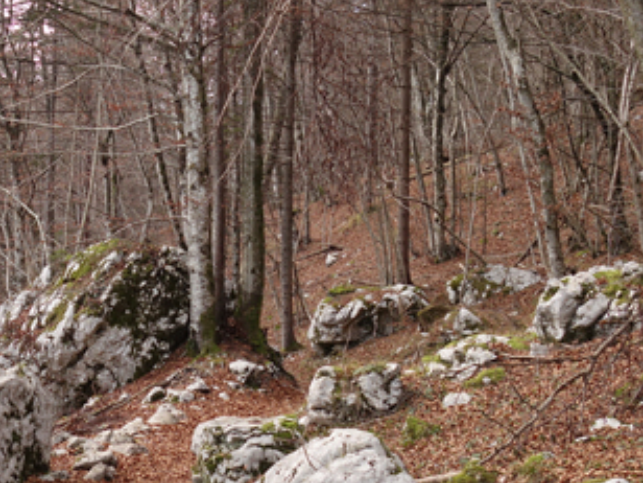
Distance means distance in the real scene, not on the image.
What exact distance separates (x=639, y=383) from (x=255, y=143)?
21.7 feet

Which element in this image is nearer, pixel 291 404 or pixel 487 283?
pixel 291 404

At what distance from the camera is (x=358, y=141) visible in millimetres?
14128

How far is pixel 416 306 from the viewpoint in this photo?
14140mm

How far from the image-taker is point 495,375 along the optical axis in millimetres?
8056

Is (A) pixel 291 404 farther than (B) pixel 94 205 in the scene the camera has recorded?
No

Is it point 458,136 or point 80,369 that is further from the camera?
point 458,136

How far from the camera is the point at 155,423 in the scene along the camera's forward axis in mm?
8989

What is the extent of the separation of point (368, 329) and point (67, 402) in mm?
5331

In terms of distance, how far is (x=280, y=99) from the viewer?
13.1 meters

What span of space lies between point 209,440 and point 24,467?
1.66 meters

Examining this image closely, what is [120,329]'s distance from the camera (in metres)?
11.2

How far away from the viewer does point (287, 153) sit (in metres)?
12.6

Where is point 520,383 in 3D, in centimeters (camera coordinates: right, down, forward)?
(170, 126, 764)

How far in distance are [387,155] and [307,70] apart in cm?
271

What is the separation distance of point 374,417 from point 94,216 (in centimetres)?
1421

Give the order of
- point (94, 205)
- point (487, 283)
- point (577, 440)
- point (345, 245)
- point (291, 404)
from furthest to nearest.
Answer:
point (345, 245) > point (94, 205) > point (487, 283) > point (291, 404) > point (577, 440)

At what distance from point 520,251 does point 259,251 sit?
7919 mm

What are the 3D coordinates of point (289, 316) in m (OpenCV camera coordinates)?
(-0.62, 1.25, 13.67)

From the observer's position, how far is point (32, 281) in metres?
14.6

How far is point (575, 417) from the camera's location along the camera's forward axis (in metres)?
5.86

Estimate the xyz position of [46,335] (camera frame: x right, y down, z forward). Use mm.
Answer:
(-3940, 1341, 11023)

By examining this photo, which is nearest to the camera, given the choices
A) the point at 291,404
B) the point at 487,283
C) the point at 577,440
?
the point at 577,440
